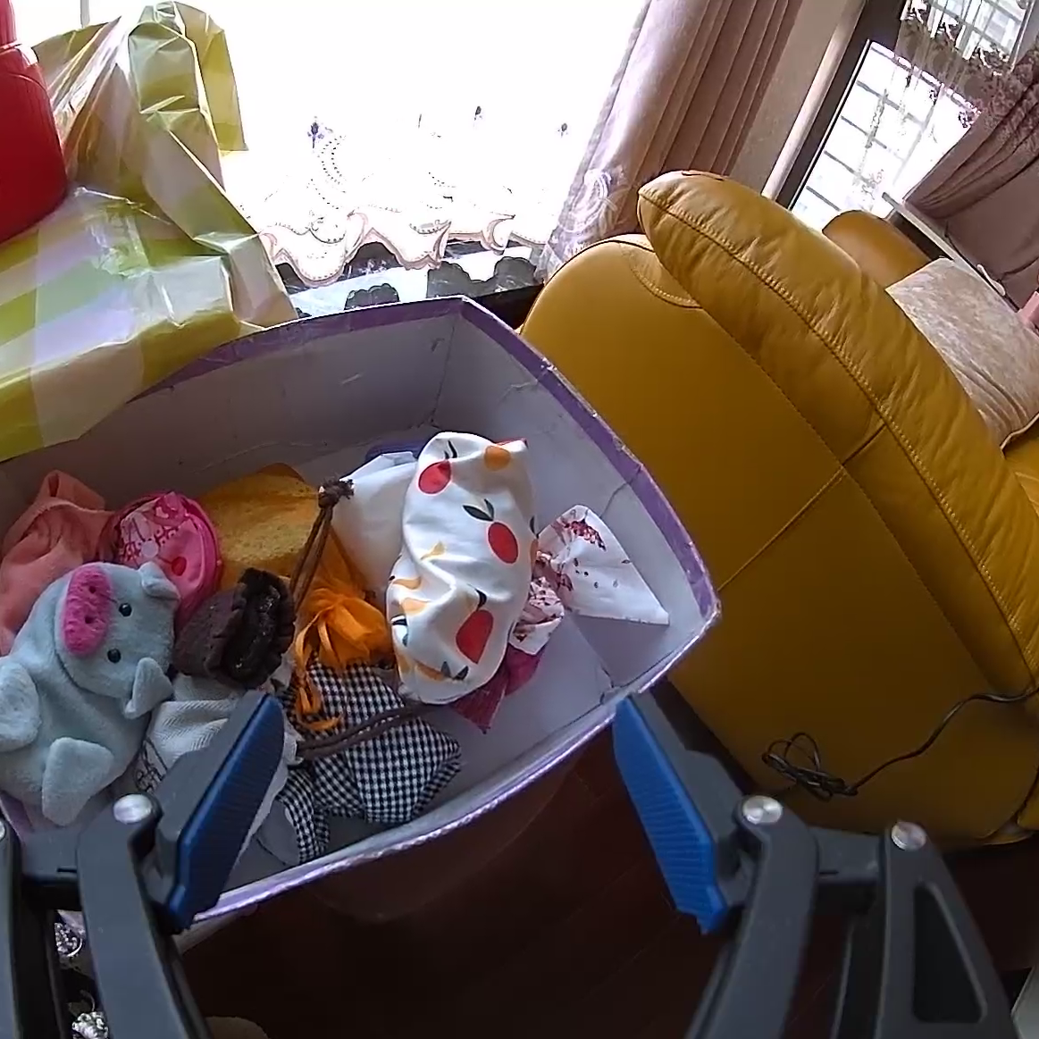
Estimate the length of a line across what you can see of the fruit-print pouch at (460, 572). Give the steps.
Physical size ≈ 10.7 cm
Opposite edges: (435, 703), (486, 439)
Size in the image = sqrt((486 - 435)^2 + (703 - 439)^2) = 269 px
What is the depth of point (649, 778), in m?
0.091
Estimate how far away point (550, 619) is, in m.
0.275
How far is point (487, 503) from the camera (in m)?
0.219
